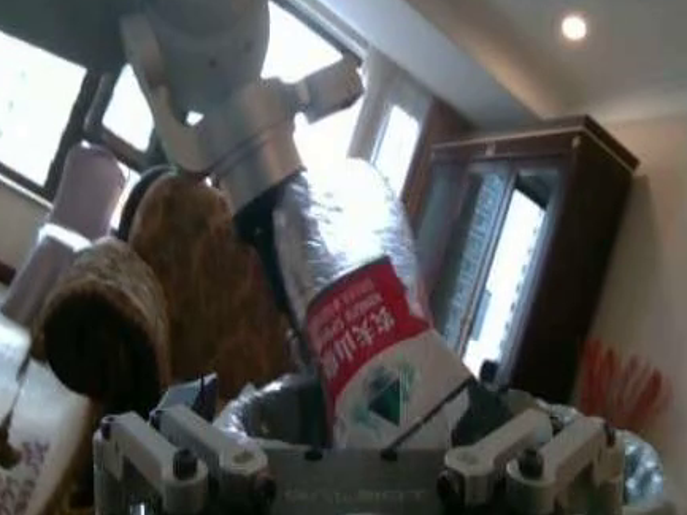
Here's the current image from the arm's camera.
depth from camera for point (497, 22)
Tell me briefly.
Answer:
The picture puts point (497, 22) at a depth of 3.27 m.
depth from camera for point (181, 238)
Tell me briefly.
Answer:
The picture puts point (181, 238) at a depth of 1.74 m.
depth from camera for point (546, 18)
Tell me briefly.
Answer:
The picture puts point (546, 18) at a depth of 3.03 m.
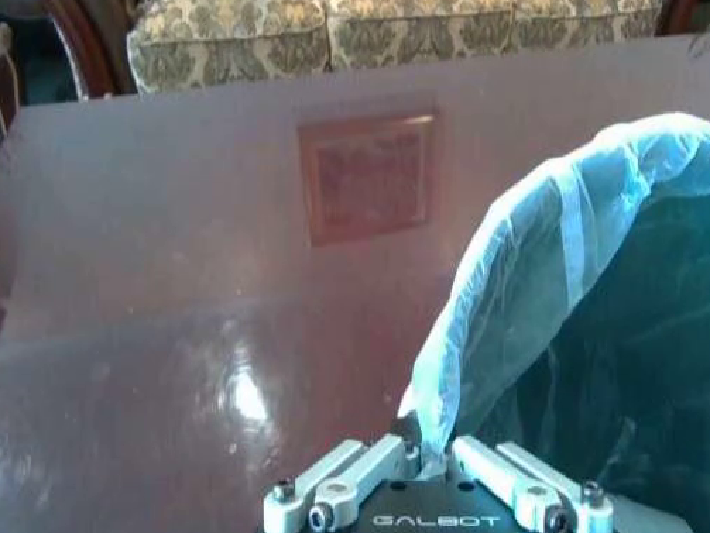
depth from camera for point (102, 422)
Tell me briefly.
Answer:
The picture puts point (102, 422) at a depth of 0.50 m.
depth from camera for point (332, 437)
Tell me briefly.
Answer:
The picture puts point (332, 437) at a depth of 0.48 m.
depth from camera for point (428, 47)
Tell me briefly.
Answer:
The picture puts point (428, 47) at a depth of 1.30 m.
